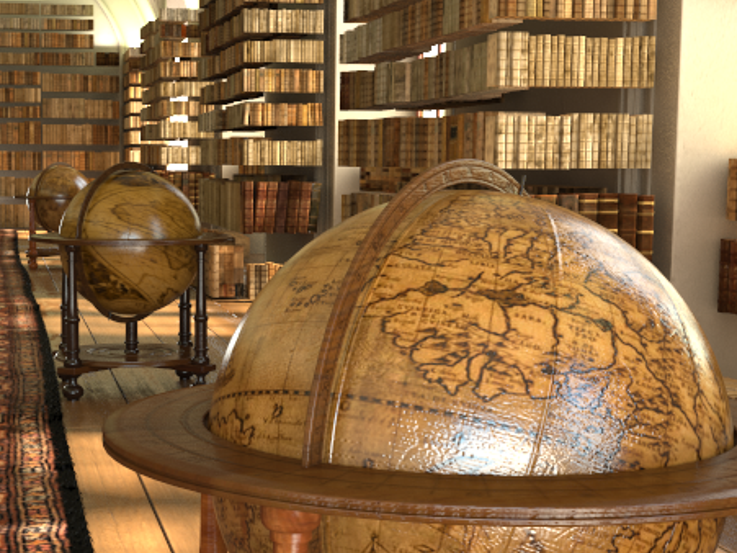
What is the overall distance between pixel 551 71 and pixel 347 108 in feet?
11.4

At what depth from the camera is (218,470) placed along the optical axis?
6.95 feet

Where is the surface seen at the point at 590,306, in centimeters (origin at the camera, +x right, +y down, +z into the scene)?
(34, 5, 226)

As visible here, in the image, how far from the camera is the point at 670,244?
7809 millimetres

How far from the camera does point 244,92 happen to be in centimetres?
1538

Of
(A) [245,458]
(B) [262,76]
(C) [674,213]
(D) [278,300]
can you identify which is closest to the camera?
(A) [245,458]

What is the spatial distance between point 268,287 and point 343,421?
0.38m

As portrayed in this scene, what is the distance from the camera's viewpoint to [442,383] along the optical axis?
85.2 inches

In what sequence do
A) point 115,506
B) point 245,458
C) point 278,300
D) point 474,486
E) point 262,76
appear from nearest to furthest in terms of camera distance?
point 474,486
point 245,458
point 278,300
point 115,506
point 262,76

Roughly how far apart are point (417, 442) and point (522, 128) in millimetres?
5518

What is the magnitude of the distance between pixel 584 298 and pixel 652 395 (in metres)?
0.18

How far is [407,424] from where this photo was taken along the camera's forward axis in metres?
2.16

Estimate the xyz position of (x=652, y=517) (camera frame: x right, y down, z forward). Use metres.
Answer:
(0.38, 0.33, 1.99)

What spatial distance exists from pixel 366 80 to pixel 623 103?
100 inches

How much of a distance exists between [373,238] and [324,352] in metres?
0.22

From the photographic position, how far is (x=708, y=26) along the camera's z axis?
7.74 m

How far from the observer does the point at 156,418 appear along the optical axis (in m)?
2.54

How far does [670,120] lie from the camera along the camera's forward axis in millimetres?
7818

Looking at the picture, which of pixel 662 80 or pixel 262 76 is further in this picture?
pixel 262 76

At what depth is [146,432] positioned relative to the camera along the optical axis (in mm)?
2402

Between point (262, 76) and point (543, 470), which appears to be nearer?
point (543, 470)

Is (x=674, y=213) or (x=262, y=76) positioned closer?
(x=674, y=213)

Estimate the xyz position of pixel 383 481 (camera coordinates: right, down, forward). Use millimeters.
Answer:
(21, 293, 2065)
